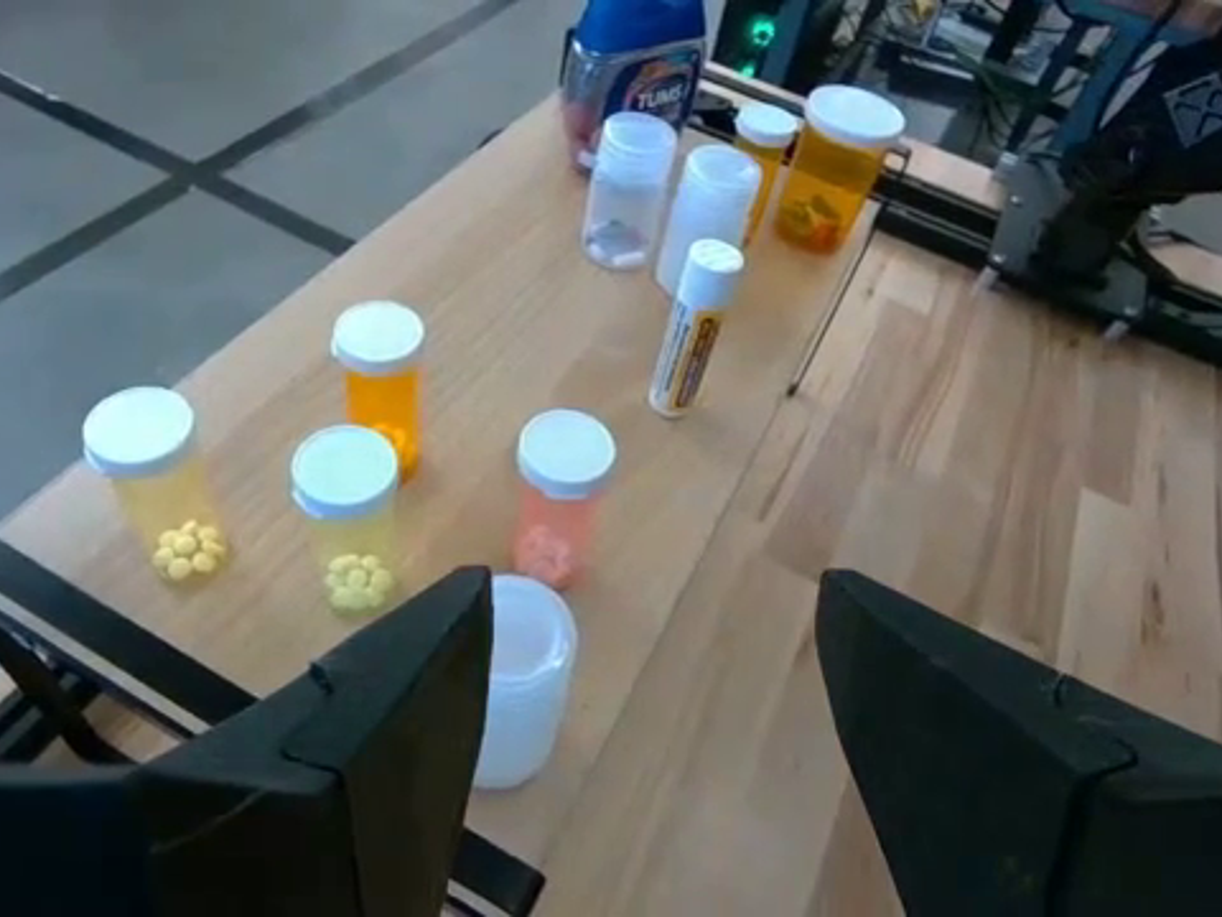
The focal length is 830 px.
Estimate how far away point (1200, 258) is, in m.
0.719
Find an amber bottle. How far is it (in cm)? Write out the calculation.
Location: (826, 166)
Endpoints: (796, 150), (871, 187)
Span in the image = sqrt((871 - 796)^2 + (187 - 150)^2) = 84 px
Physical span: about 4.0 cm
Distance = focal length * physical span / span in the image = 830 * 4.0 / 84 = 39.5 cm
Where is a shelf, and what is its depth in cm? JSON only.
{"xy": [502, 281], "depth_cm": 36.2}
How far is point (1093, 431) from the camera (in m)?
0.581
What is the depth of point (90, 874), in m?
0.035
